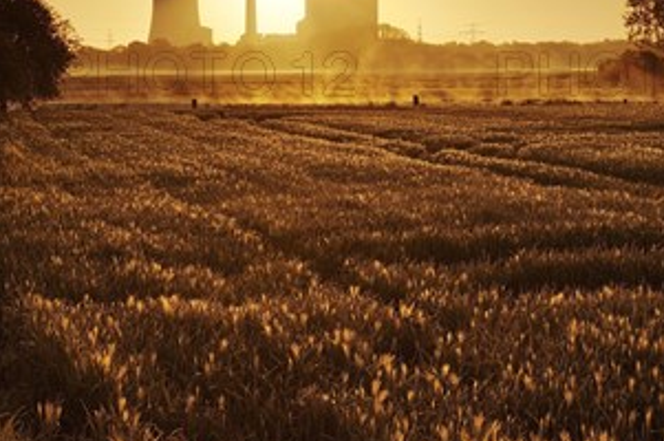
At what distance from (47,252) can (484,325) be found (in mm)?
7419

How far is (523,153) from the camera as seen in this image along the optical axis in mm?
35716

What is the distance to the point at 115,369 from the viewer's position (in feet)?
25.4

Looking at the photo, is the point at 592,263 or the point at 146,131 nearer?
the point at 592,263

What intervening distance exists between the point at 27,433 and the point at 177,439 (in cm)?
128

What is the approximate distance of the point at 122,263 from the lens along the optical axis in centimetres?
1325

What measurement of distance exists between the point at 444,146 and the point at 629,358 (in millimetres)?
32391

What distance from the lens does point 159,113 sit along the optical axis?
2834 inches

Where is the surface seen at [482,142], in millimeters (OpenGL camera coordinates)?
(6531, 3453, -40966)

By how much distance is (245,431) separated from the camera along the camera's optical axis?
6.67m

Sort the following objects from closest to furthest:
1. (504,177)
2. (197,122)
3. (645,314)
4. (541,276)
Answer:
(645,314)
(541,276)
(504,177)
(197,122)

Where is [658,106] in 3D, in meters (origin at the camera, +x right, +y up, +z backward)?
(26.14, 9.21, -75.91)

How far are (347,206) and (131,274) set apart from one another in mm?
8651

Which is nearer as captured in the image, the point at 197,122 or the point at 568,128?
the point at 568,128

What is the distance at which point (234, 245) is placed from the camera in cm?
1491

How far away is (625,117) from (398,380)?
183 feet

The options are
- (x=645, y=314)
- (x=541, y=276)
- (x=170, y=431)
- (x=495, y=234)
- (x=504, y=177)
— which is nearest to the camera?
(x=170, y=431)

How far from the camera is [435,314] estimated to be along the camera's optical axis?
10.3 metres

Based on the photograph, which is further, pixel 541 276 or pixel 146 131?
pixel 146 131

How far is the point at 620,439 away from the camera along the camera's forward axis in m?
6.52

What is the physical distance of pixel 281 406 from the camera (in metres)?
7.06

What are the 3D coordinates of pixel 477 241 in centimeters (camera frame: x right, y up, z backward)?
(238, -33, -1554)

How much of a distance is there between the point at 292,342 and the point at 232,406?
1.65 meters
